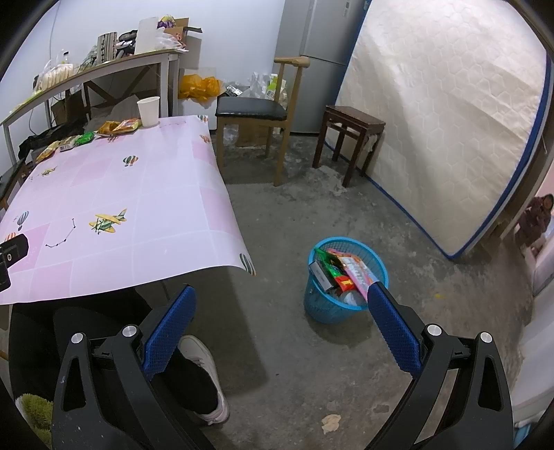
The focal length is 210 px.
* **the point at (383, 151) z-depth:** 126.8 cm
* **distance between the dark stool near (358, 117) and the point at (383, 151):** 34.9 cm
* **the point at (267, 56) z distance from camera:** 163.3 cm
* **the point at (419, 214) ↔ the leaning mattress near (443, 114) distance:** 65.1 cm
* **range to the dark stool near (358, 117):** 105.2 cm
